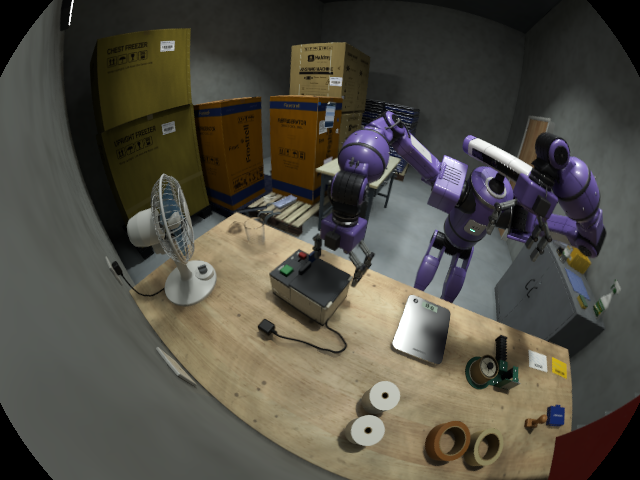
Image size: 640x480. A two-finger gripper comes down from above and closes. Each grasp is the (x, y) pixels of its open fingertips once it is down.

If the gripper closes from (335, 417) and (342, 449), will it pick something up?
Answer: No

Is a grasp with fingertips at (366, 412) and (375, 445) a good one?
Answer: Yes

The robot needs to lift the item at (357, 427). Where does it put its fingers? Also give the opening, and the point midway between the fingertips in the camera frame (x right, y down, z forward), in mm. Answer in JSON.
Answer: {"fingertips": [[363, 412], [364, 448]], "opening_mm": 90, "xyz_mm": [96, 413, 333]}

